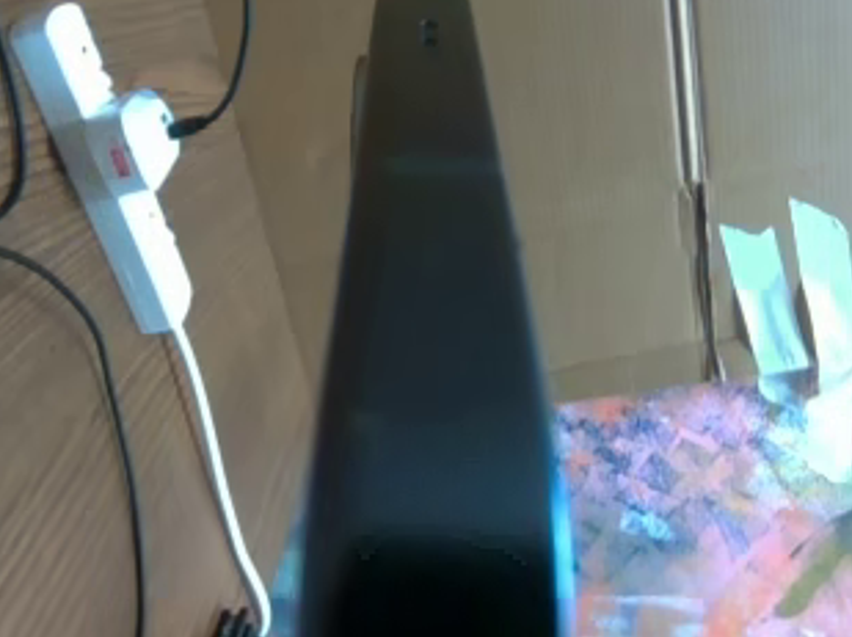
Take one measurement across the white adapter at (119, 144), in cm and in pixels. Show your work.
Real size: about 20.3 cm
Endpoints: (59, 7), (190, 305)
Apparent size = sqrt((190 - 59)^2 + (305 - 7)^2) = 326 px
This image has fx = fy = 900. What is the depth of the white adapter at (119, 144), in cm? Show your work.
Depth = focal length * real size / apparent size = 900 * 20.3 / 326 = 56.0 cm
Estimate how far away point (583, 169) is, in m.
0.89
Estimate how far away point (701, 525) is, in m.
1.04
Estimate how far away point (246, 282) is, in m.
0.85
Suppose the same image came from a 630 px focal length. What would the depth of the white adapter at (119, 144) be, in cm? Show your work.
Depth = focal length * real size / apparent size = 630 * 20.3 / 326 = 39.2 cm
